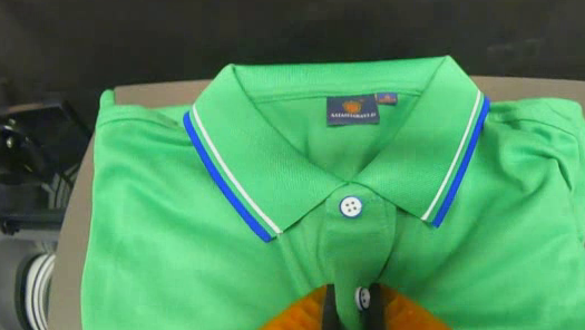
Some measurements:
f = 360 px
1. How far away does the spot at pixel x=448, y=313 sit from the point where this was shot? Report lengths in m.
It's roughly 0.126 m from the lens.
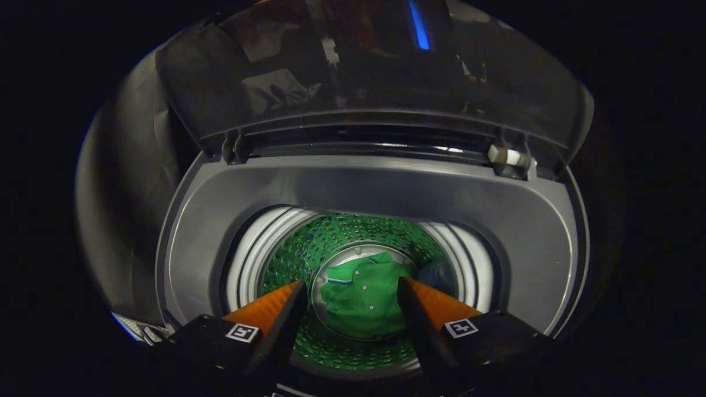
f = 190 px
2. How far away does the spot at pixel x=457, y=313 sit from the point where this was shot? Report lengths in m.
It's roughly 0.074 m from the lens.
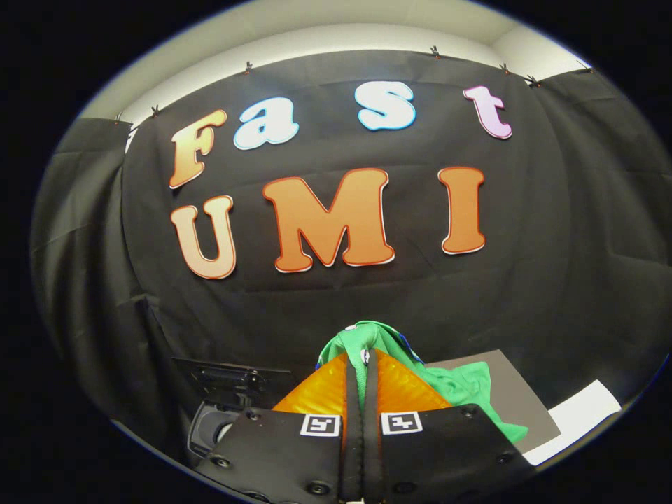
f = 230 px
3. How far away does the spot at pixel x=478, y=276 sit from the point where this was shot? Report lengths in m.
It's roughly 0.625 m from the lens.
